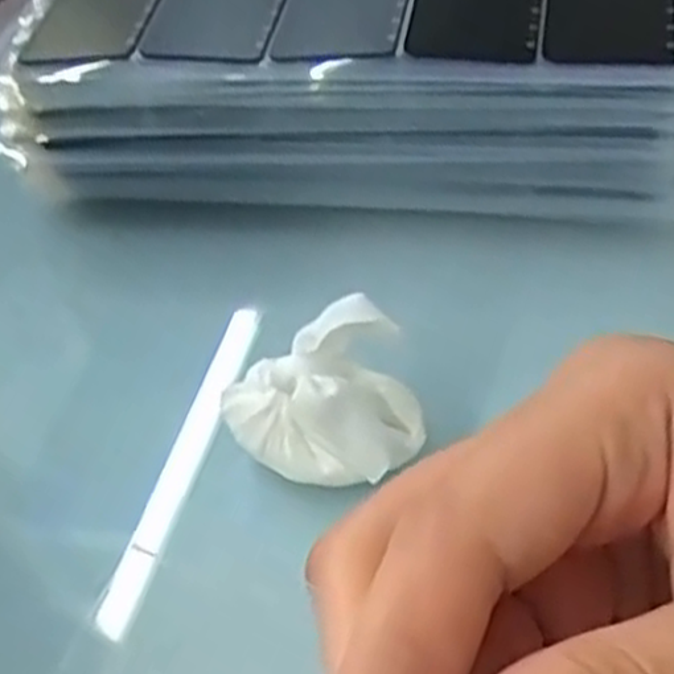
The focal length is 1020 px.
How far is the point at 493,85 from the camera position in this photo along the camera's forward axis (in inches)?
14.65

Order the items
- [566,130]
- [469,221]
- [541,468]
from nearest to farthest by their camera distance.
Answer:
[541,468], [566,130], [469,221]

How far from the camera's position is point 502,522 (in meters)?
0.13

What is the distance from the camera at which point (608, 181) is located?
38.2 centimetres

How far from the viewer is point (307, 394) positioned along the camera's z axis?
0.32 metres

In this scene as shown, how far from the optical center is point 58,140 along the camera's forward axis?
433 millimetres

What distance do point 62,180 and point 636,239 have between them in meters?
0.24

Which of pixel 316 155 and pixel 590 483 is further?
pixel 316 155

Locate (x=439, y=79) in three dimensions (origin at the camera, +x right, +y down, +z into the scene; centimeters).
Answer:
(3.8, -9.5, 37.7)

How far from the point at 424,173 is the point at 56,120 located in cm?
15.2

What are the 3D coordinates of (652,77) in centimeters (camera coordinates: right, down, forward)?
(11.3, -9.4, 36.2)

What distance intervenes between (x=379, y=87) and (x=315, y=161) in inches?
1.63

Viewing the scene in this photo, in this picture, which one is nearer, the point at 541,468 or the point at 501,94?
the point at 541,468

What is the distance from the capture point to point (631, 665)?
0.401 ft

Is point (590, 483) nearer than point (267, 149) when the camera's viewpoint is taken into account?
Yes

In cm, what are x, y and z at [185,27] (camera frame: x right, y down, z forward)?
(-6.0, -12.4, 42.0)

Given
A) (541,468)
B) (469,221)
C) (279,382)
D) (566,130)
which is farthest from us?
(469,221)

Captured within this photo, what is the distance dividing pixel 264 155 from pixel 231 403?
0.382ft

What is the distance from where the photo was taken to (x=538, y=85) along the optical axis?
36.9 centimetres

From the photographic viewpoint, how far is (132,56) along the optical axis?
0.41 m

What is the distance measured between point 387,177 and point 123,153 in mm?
111

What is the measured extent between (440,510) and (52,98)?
1.100ft

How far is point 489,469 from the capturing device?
0.14 m
